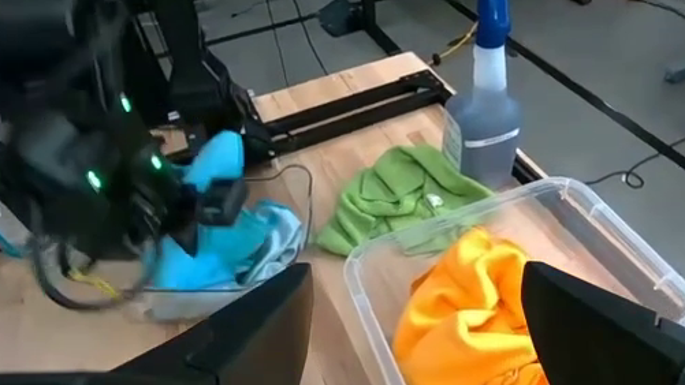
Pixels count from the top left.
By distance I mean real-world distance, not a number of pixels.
* **point column 475, row 340 → point column 562, row 2 length:** 10.1ft
* **depth to point column 682, row 19:** 8.1ft
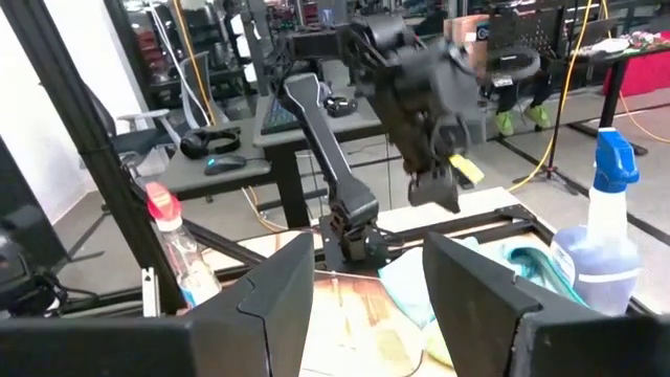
* **point column 378, row 152 → point column 185, row 67 length:** 5.9ft
* **depth to point column 378, row 152:** 10.8ft
